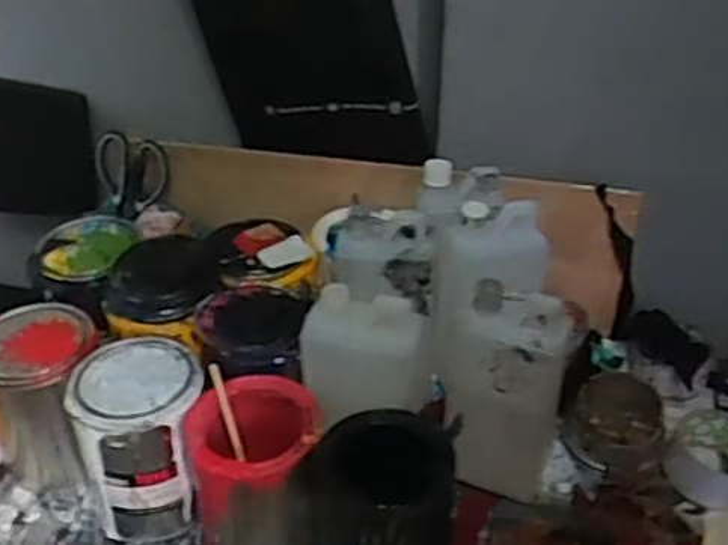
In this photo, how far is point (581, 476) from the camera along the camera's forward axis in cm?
82.2

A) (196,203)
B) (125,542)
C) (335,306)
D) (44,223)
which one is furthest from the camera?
(44,223)

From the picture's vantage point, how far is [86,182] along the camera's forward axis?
1154 mm

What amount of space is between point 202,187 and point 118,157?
0.098m

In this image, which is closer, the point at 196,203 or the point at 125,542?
the point at 125,542

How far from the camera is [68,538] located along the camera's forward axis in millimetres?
776

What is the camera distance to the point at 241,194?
101.1cm

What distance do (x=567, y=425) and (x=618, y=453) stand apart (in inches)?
2.12

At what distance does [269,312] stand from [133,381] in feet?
0.466

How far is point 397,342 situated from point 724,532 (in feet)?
1.067

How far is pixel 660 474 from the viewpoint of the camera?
31.16 inches

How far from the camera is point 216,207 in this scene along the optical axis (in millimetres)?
1017

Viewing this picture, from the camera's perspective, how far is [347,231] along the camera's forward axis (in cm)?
80.8

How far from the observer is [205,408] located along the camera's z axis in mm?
713

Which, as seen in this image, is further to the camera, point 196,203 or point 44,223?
point 44,223

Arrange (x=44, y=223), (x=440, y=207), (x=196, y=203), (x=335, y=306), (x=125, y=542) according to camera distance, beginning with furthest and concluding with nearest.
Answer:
(x=44, y=223) > (x=196, y=203) > (x=440, y=207) > (x=125, y=542) > (x=335, y=306)

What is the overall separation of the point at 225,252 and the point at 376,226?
0.525 ft

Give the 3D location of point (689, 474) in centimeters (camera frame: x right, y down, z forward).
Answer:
(29.8, 18.6, 77.5)

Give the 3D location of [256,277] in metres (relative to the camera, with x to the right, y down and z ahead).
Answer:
(-0.104, 0.005, 0.841)

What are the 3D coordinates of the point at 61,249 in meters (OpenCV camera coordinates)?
(-0.306, -0.024, 0.881)

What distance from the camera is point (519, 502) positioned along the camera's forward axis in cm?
80.1

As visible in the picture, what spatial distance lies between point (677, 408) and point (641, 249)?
0.208 meters

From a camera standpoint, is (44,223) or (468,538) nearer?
(468,538)
